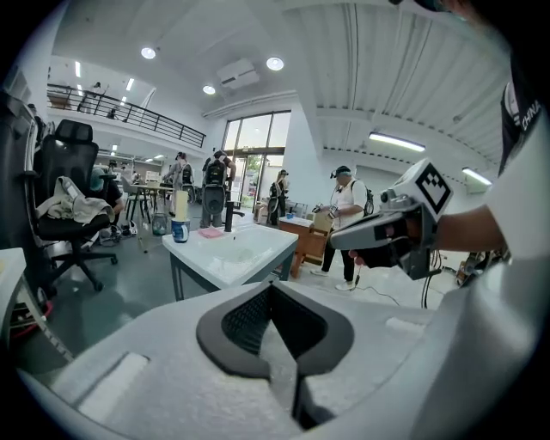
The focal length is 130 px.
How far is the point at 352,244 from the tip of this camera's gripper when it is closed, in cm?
10.5

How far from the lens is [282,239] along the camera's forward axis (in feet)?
2.51

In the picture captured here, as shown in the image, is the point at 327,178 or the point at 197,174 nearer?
the point at 327,178

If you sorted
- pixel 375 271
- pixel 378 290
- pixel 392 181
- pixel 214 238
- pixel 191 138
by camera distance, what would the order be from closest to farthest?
1. pixel 214 238
2. pixel 378 290
3. pixel 375 271
4. pixel 392 181
5. pixel 191 138

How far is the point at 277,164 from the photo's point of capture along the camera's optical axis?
474.3 centimetres

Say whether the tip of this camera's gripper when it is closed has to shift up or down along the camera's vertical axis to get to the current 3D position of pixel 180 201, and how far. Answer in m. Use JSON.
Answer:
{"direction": "up", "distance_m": 0.123}

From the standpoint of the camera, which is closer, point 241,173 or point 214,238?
point 214,238

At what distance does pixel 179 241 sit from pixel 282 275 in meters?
0.78

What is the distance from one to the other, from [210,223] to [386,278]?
10.952 ft

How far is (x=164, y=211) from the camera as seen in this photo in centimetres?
273.0

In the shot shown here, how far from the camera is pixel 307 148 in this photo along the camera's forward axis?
3843 millimetres

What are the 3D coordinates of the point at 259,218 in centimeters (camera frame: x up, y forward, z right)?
(-2.3, 375.6, -42.2)

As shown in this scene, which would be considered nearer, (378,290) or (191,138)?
(378,290)

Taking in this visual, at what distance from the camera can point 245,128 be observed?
511.2cm

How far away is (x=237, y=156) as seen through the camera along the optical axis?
17.428ft

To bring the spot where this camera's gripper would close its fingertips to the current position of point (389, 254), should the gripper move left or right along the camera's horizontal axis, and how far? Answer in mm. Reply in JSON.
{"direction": "right", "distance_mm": 168}

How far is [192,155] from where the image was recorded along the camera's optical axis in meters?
5.30

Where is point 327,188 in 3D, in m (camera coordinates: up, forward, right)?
(0.900, 3.759, 1.662)

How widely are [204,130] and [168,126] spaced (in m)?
1.87

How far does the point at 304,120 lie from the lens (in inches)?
147.57

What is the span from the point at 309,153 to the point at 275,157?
1.45m

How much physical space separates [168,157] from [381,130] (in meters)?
8.23

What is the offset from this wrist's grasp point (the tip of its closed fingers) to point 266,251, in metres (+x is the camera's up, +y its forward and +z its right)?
(-0.091, 0.438, -0.037)

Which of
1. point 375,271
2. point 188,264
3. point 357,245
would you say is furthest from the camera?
point 375,271

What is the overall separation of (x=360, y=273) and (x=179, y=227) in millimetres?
2667

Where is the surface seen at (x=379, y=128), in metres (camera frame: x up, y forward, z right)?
(1.851, 1.918, 2.183)

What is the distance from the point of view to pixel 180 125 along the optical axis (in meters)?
4.32
